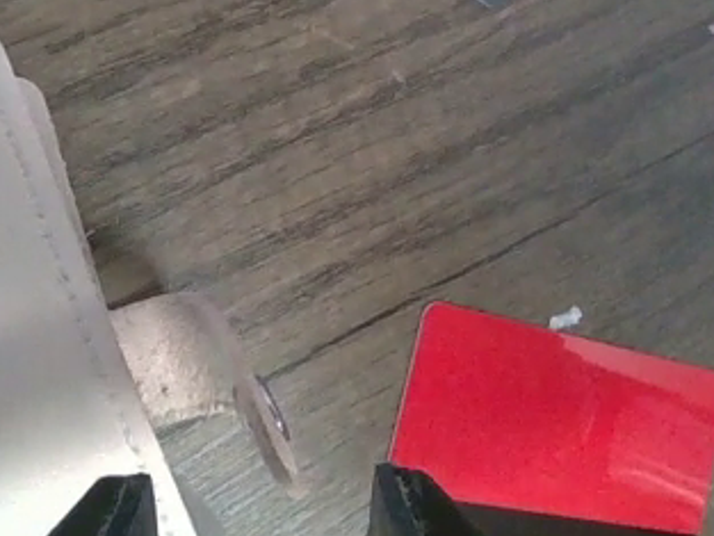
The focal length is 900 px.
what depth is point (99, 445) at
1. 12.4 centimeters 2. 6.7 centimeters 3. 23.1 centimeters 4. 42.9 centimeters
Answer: 1.
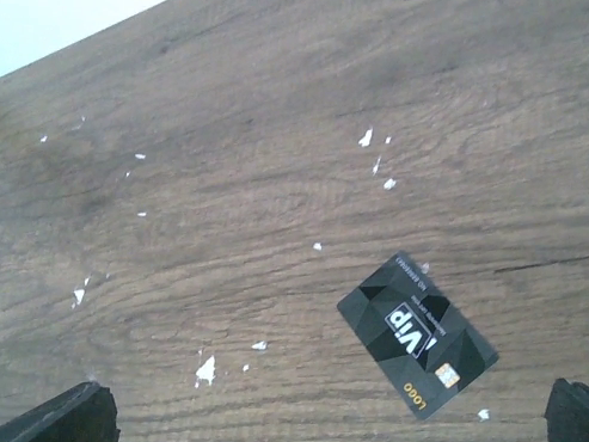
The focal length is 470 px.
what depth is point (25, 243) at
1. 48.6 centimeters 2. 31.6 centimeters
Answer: 1.
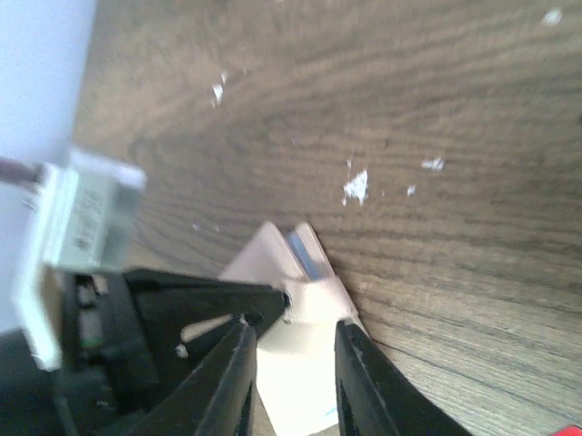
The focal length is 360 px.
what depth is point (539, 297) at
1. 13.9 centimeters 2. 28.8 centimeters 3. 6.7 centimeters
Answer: 1.
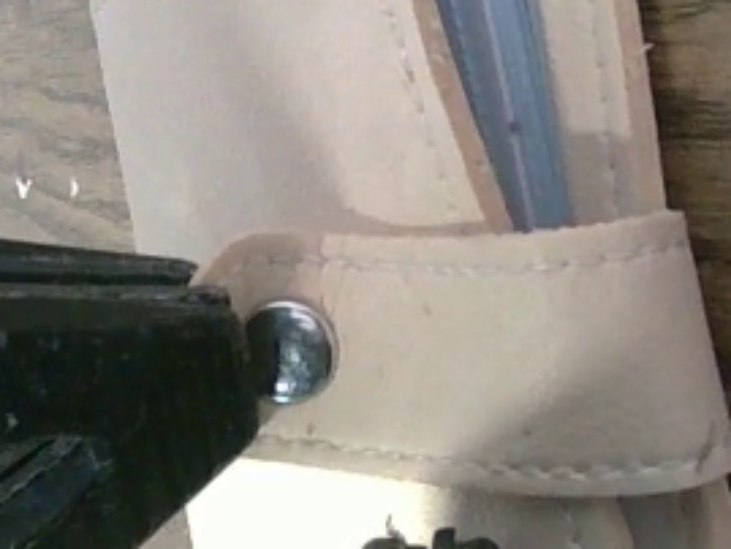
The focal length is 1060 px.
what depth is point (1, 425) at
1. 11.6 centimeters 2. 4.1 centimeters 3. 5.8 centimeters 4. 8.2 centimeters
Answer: 4.
